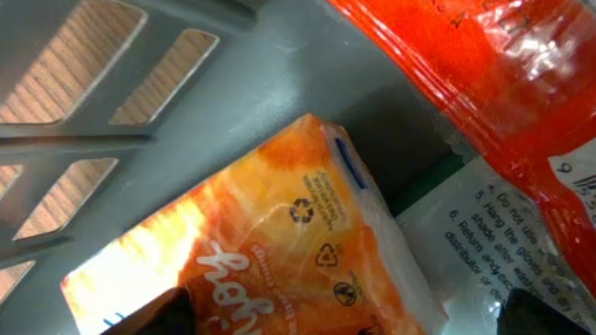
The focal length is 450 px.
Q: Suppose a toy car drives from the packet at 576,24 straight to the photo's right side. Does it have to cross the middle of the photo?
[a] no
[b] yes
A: [a] no
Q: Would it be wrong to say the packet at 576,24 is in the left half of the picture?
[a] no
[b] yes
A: [b] yes
